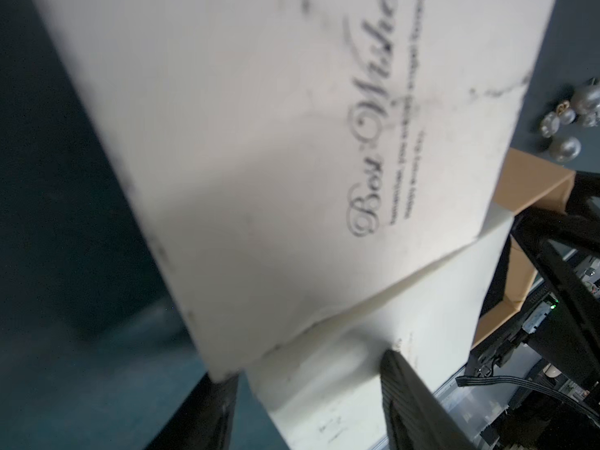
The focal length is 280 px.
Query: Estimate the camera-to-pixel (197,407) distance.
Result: 0.072 m
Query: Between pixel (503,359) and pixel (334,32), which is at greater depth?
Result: pixel (503,359)
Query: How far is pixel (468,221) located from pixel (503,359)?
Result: 0.293 m
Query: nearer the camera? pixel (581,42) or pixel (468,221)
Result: pixel (468,221)
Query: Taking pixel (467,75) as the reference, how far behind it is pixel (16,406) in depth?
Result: 0.040 m
